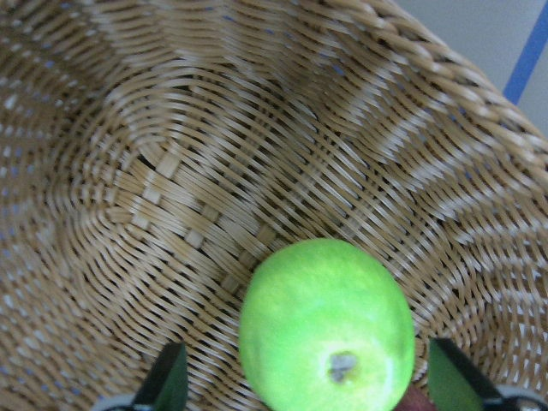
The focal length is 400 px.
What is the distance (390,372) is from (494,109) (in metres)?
0.11

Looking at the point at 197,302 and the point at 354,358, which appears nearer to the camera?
the point at 354,358

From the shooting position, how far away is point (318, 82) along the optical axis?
0.611 ft

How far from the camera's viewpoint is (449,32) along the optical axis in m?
0.20

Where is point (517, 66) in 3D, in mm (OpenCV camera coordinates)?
(127, -73, 209)

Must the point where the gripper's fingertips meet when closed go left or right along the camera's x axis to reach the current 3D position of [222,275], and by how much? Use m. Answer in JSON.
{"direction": "left", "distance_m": 0.041}

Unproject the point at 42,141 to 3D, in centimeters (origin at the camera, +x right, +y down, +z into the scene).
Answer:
(-11.7, -3.2, 19.9)

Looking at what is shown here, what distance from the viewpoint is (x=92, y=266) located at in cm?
21.8

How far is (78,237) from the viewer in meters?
0.21

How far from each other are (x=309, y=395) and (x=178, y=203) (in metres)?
0.11

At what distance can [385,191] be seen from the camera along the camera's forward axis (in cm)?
21.4

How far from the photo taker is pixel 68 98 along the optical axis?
0.635 ft

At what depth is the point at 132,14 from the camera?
0.541 feet

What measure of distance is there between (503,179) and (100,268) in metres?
0.21

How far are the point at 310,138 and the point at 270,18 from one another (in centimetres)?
6.5

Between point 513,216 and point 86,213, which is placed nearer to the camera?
point 513,216

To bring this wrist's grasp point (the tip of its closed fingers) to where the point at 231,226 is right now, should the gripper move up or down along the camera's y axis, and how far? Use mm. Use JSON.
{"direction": "up", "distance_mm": 46}

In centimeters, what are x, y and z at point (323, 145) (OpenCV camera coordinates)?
(2.5, -3.1, 20.7)

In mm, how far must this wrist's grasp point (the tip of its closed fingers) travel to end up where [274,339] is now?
13

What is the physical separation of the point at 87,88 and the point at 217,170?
7.5 cm

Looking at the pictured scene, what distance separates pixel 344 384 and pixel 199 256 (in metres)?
0.10

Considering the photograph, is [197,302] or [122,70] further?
[197,302]

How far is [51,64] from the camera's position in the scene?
173 millimetres

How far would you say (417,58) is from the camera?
0.15 m

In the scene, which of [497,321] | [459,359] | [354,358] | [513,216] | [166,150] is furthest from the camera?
[497,321]

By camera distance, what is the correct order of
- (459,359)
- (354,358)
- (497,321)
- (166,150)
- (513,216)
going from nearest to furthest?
(459,359) → (354,358) → (513,216) → (166,150) → (497,321)

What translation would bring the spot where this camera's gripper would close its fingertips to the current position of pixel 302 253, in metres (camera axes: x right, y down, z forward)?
(0.000, -0.037, 0.015)
